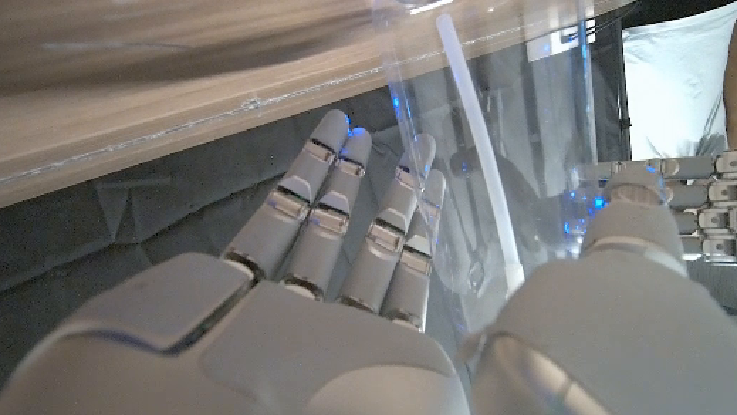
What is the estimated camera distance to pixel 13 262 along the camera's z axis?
457mm

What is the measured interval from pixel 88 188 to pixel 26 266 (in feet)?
0.420

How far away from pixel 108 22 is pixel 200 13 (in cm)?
2.0

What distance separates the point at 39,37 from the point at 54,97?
0.046m

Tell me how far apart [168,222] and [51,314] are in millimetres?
194

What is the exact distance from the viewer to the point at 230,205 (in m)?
0.539

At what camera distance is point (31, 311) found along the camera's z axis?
1.495 ft

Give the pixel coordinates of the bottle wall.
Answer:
[513, 131]

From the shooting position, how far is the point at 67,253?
1.571 feet

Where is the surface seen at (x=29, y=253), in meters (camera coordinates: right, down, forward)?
(-0.487, 0.063, 0.463)

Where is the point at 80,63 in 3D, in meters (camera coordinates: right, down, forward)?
(-0.078, -0.036, 0.090)

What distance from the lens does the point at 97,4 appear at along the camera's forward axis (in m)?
0.068

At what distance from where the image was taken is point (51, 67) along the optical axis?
0.087 m

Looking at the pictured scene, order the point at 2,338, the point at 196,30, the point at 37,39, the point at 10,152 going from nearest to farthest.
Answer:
1. the point at 37,39
2. the point at 196,30
3. the point at 10,152
4. the point at 2,338

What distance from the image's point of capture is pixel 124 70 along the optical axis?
0.105 m

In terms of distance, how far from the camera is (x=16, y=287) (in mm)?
454

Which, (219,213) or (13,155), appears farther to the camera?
(219,213)

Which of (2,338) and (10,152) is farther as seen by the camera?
(2,338)
